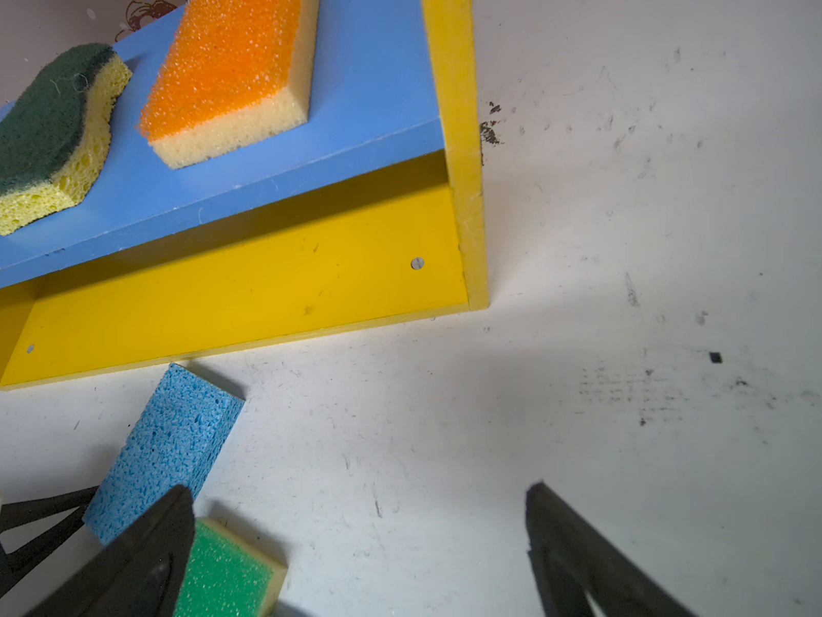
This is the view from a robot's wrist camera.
Compared with the bright green foam sponge at (232, 583), does the light blue foam sponge at (171, 451) have more room between it and the photo's bottom edge? yes
If the photo were flipped upside down, which of the light blue foam sponge at (171, 451) or the orange rectangular foam sponge at (229, 95) would end up nearer the top edge? the light blue foam sponge
Pulling the orange rectangular foam sponge at (229, 95) to centre it in the picture: is the leading edge its left or right side? right
To help someone find the grainy green sponge at (37, 170), should I tell them to look left of the light blue foam sponge at (171, 451) in the image? yes
Would shifting the gripper to the left, as the camera sees it, shrink its sideways misalignment with the light blue foam sponge at (171, 451)? yes
If the two objects were slid sideways until they lined up along the camera's line of sight, which would block the other from view, the light blue foam sponge at (171, 451) or the grainy green sponge at (37, 170)? the grainy green sponge
